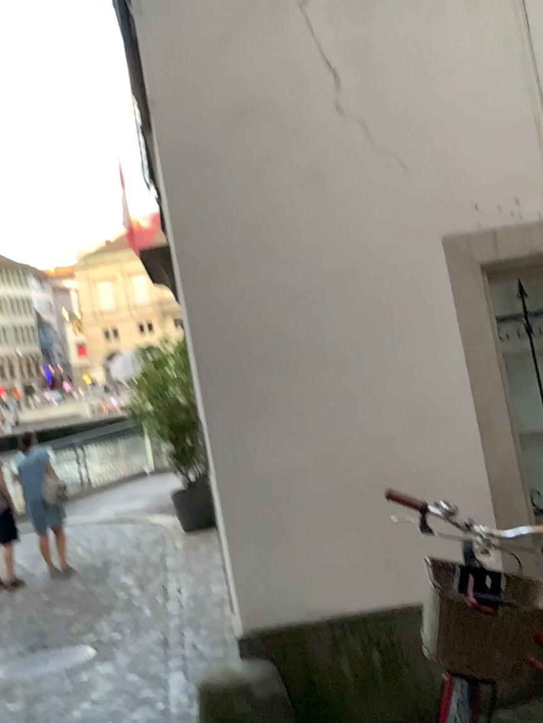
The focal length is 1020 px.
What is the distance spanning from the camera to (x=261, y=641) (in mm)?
4640

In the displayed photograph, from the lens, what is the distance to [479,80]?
181 inches

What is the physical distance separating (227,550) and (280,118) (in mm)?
1984

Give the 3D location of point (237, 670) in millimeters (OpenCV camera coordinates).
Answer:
(-152, 1352, 4596)

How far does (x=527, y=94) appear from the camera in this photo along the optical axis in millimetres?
4589

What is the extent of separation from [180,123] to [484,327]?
1.68 m

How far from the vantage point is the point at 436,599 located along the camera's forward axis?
9.83ft

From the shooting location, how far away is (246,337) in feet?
15.1

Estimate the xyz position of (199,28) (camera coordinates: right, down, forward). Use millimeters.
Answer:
(-336, -1550, 4618)

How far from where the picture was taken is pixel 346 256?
15.1ft

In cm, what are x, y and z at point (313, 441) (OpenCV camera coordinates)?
(19, 36, 463)

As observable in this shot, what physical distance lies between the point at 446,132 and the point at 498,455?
4.88ft

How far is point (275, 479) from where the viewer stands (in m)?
4.63

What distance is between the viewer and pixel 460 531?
3.15 meters

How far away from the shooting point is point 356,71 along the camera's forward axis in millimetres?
4602
